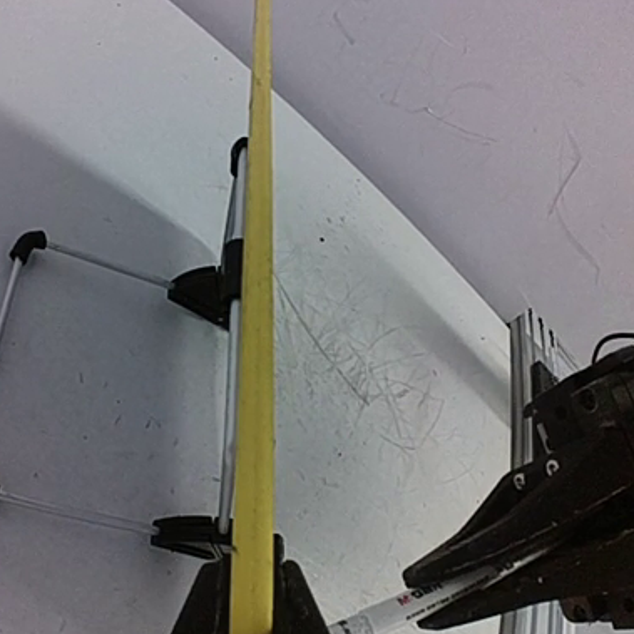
Your fingertips get to the yellow strip if you move the hand 0.1 cm to the left, 2.2 cm up and 0.5 cm back.
